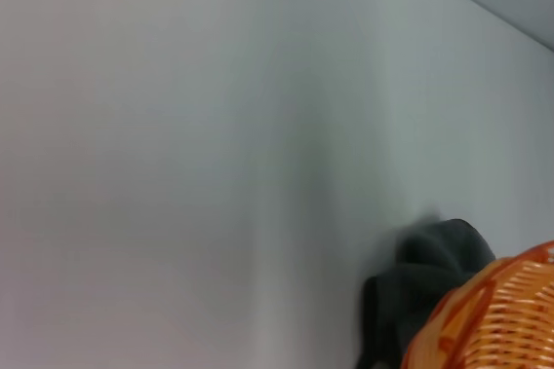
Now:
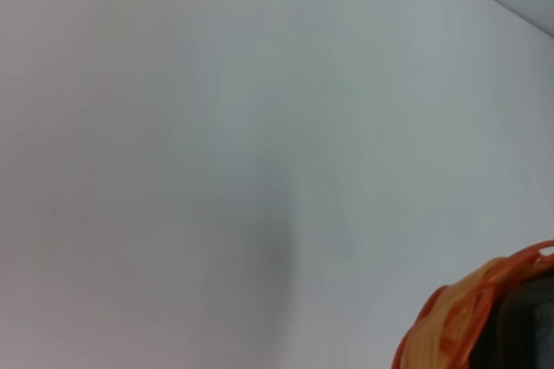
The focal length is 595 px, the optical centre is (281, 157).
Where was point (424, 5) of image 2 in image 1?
[402, 6]
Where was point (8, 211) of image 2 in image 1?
out of view
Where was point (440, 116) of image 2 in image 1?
[418, 117]
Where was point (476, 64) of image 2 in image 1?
[455, 65]
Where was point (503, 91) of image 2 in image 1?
[482, 91]
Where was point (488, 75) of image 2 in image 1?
[467, 76]
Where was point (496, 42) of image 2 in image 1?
[475, 43]
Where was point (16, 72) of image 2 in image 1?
out of view
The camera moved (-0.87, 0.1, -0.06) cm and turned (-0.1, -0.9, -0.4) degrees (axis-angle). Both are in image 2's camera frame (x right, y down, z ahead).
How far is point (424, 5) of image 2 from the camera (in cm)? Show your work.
In image 1: (402, 6)
Lens distortion: small
With the camera's turn undone = (402, 6) rotated by (0.1, 0.9, 0.4) degrees = (413, 5)
Shift in x = 413 − 424 = -11 px
Pixels from centre = 413 − 281 = 132 px
Depth = (focal length × move right − pixels from centre × move ahead) ÷ shift = (595 × (-0.87) − 132 × (-0.06)) ÷ (-11) = (-517.65 − (-7.92)) ÷ (-11) = -509.73 ÷ (-11) = 46.3 cm
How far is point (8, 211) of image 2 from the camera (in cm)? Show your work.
In image 1: out of view, so can't triangulate
Depth ≈ 24.9 cm
